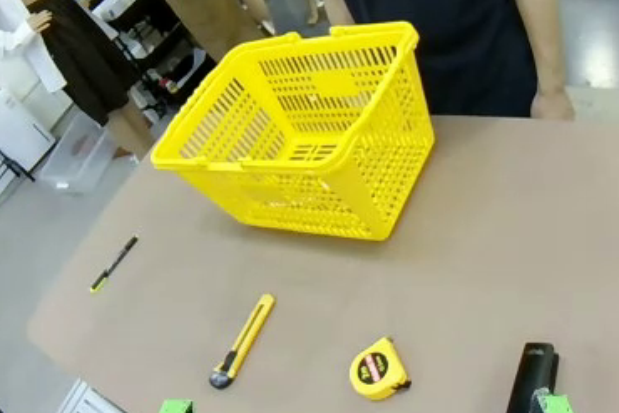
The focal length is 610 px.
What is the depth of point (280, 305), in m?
0.811
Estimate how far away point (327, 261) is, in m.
0.821
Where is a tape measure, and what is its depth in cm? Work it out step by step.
Position in the image: (378, 372)
Edges: (351, 387), (401, 358)
Size in the image = √((401 − 351)² + (387 − 358)²) = 58 px
Actual size ≈ 6.3 cm
Distance = focal length × actual size ÷ size in the image = 610 × 6.3 ÷ 58 = 66.3 cm
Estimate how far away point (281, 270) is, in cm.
85.2
